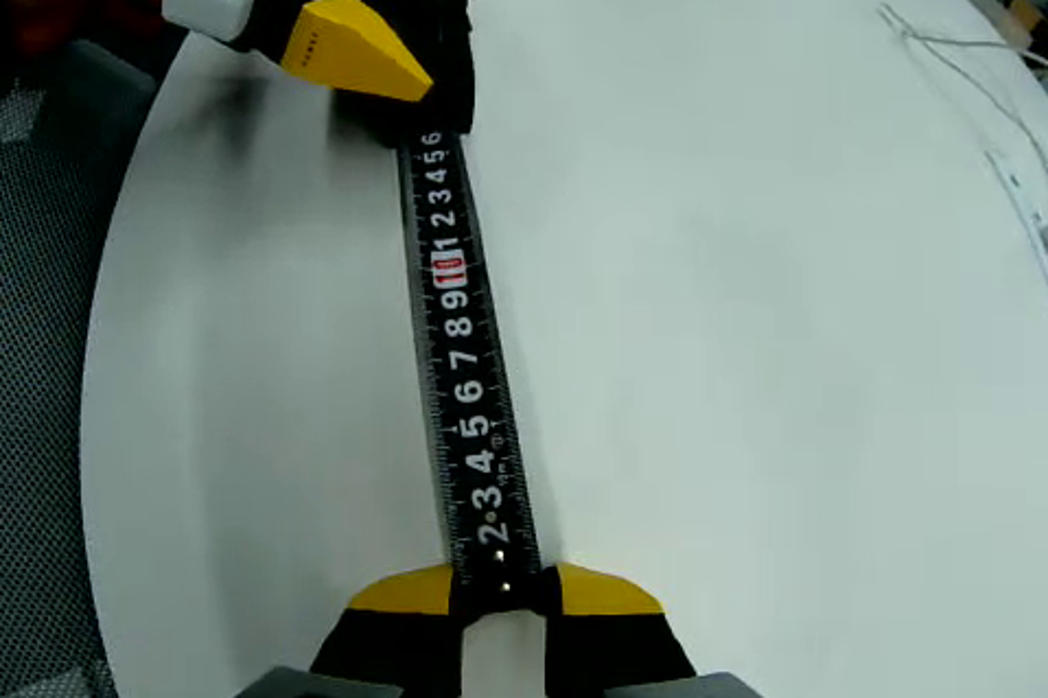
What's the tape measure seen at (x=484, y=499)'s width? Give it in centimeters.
about 2.2 cm
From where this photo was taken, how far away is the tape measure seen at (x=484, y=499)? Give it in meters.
about 0.110 m
